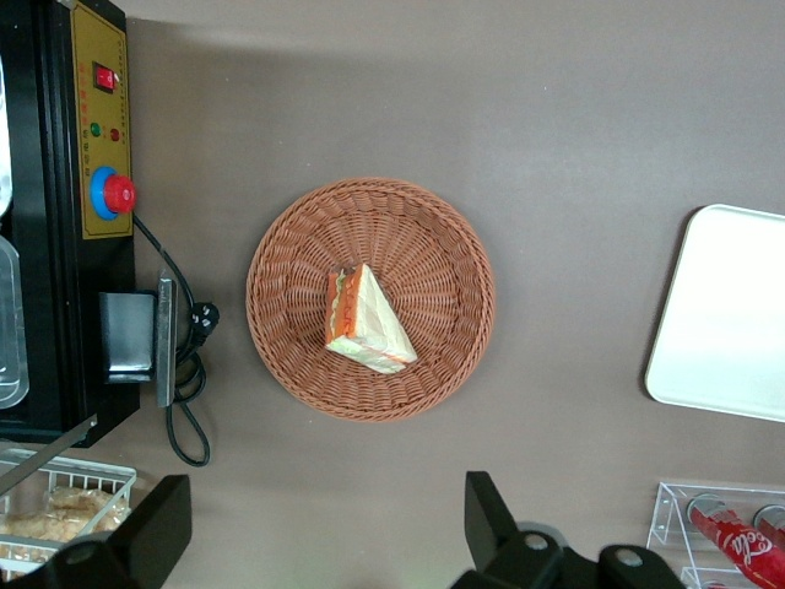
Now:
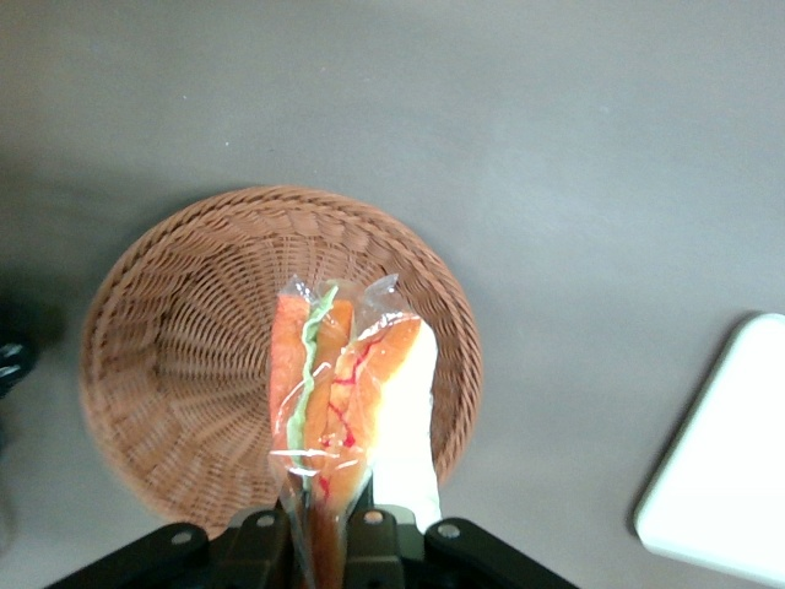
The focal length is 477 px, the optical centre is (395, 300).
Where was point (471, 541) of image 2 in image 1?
on the gripper
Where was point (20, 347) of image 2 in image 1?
[209, 310]
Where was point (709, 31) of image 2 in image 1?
[607, 21]
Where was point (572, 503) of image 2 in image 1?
[592, 376]
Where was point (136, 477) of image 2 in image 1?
[287, 378]
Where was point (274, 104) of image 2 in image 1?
[332, 134]
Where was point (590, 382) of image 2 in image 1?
[583, 280]
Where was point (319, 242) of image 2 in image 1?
[374, 213]
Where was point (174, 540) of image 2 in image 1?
on the gripper
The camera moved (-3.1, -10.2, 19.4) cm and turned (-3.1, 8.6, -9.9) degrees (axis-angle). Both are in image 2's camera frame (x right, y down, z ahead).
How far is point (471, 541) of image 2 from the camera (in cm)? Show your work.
Match in image 1: it moves with the camera, so can't triangulate
Estimated depth ≈ 10.4 cm
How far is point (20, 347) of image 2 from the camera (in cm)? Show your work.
Match in image 1: (209, 310)
Lens distortion: small
With the camera's turn undone = (209, 310) rotated by (3.1, -8.6, 9.9) degrees = (124, 243)
Disparity in x = 124 - 20 = 104 px
Pixels from centre = 124 - 395 = -271 px
Depth = (focal length * move right - pixels from centre * move ahead) / disparity = (477 * (-3.1) - (-271) * 19.4) / 104 = (-1478.7 - (-5257.4)) / 104 = 3778.7 / 104 = 36.3 cm
